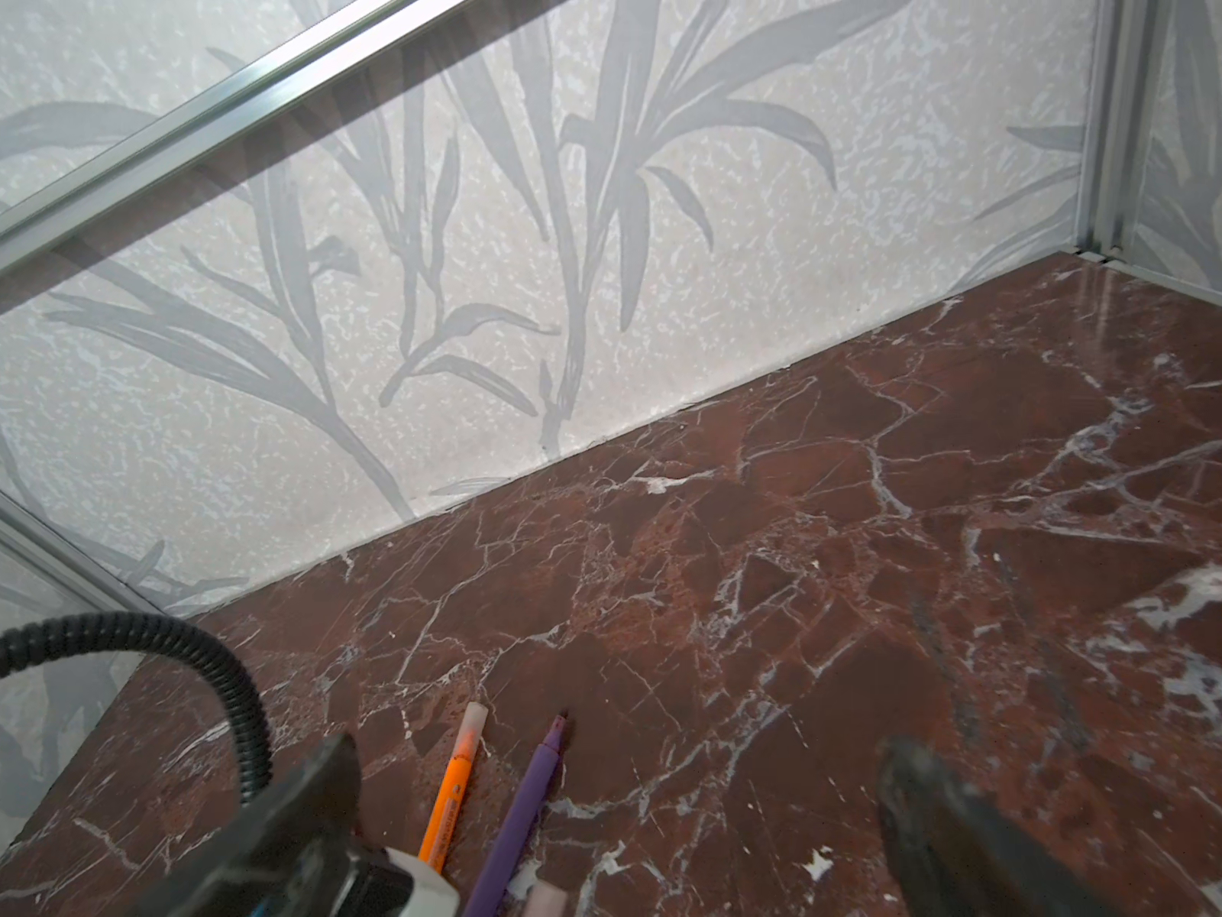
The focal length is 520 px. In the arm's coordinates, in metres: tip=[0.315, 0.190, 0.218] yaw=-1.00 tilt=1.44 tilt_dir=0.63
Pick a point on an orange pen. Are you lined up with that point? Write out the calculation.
Orange pen: at (454, 785)
Where the gripper would land if lowered vertically: below the picture
Gap right in the picture: about -0.193 m
Gap up in the picture: about 0.113 m
Picture right, in the arm's axes = (cos(yaw), sin(yaw)) = (cos(-1.00), sin(-1.00)) = (0.540, -0.841)
Picture up, in the arm's axes = (-sin(yaw), cos(yaw)) = (0.841, 0.540)
Move = gap right * picture right + gap up * picture up = -0.193 * (0.540, -0.841) + 0.113 * (0.841, 0.540) = (-0.009, 0.223) m
New position = tip + move = (0.315, 0.190) + (-0.009, 0.223) = (0.306, 0.413) m
Length of the move = sqrt((-0.009)^2 + 0.223^2) = 0.223 m
Lined up (within 0.02 m)? 0.223 >= 0.02, so no
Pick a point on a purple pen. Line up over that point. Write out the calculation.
Purple pen: at (531, 794)
Where the gripper would land if lowered vertically: below the picture
Gap right in the picture: about -0.137 m
Gap up in the picture: about 0.098 m
Picture right, in the arm's axes = (cos(yaw), sin(yaw)) = (cos(-1.00), sin(-1.00)) = (0.540, -0.841)
Picture up, in the arm's axes = (-sin(yaw), cos(yaw)) = (0.841, 0.540)
Move = gap right * picture right + gap up * picture up = -0.137 * (0.540, -0.841) + 0.098 * (0.841, 0.540) = (0.008, 0.168) m
New position = tip + move = (0.315, 0.190) + (0.008, 0.168) = (0.323, 0.358) m
Length of the move = sqrt(0.008^2 + 0.168^2) = 0.168 m
Lined up before moving (within 0.02 m)? 0.168 >= 0.02, so no
